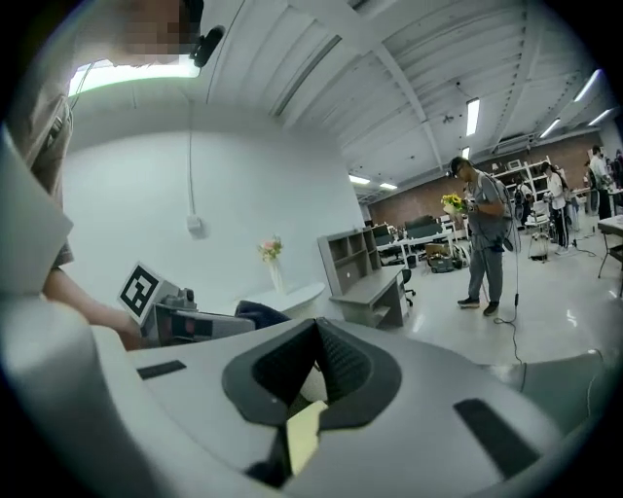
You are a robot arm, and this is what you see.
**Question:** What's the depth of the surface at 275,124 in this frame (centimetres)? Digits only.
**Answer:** 134.1

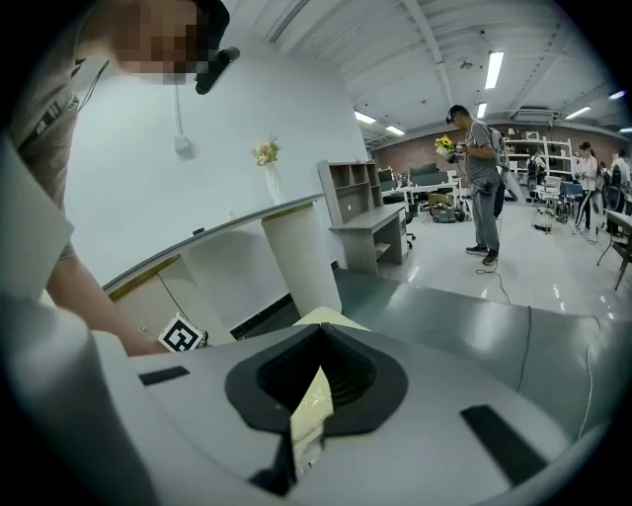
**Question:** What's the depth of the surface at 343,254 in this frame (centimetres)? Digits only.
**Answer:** 156.4

